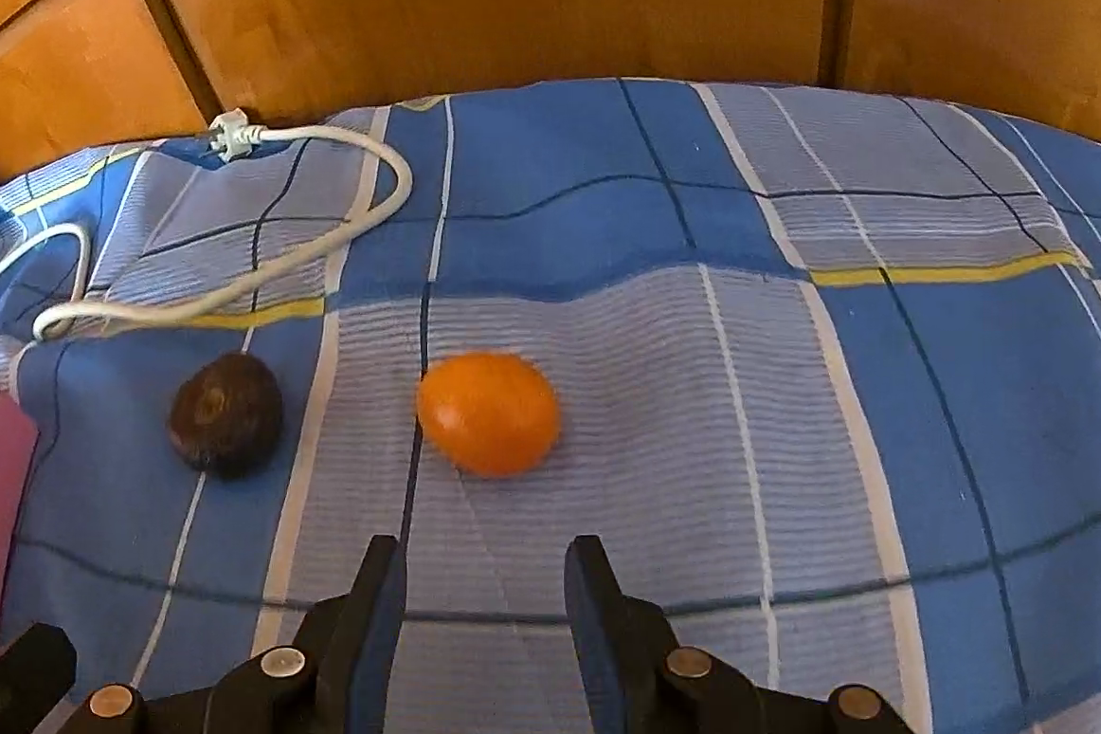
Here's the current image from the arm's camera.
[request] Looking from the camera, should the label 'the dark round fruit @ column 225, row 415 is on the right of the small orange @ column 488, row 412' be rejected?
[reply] yes
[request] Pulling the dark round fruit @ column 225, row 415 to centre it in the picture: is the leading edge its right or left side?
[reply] right
